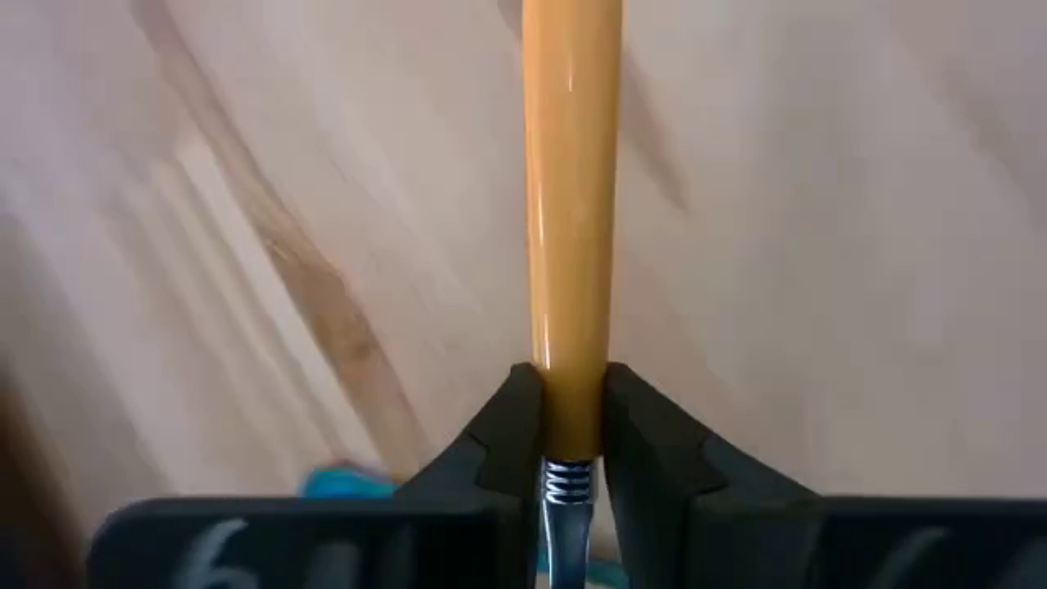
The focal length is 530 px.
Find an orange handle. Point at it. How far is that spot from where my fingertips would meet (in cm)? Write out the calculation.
Where the fingertips would meet: at (576, 391), depth ≈ 11.0 cm
Orange handle: at (573, 26), depth ≈ 7.9 cm
Ahead = object depth − fingertip depth = 7.9 − 11.0 = -3.1 cm
Right of the fingertips ≈ -0.3 cm
Down from the fingertips ≈ -6.0 cm
Straight-line distance = √(ahead² + right² + down²) = √((-3.1)² + (-0.3)² + (-6.0)²) = 6.8 cm
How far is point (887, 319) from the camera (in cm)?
14.0
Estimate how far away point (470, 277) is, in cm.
15.2
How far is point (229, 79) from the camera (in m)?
0.163
